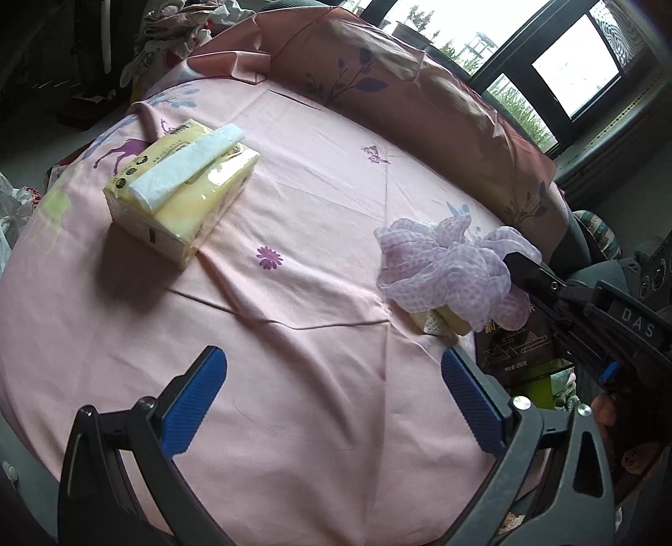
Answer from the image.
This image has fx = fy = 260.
how much further is point 295,113 than point 372,384 from the cam
Answer in meters. Answer in a sentence. Point 295,113 is more remote from the camera than point 372,384 by 0.141m.
how much further is point 350,316 than point 224,323 from the cam
Answer in meters. Answer in a sentence. Point 350,316 is more remote from the camera than point 224,323 by 0.056m.
how much further is point 444,414 than point 206,146 from the cam
Answer in meters. Answer in a sentence. Point 444,414 is more remote from the camera than point 206,146 by 0.062m.
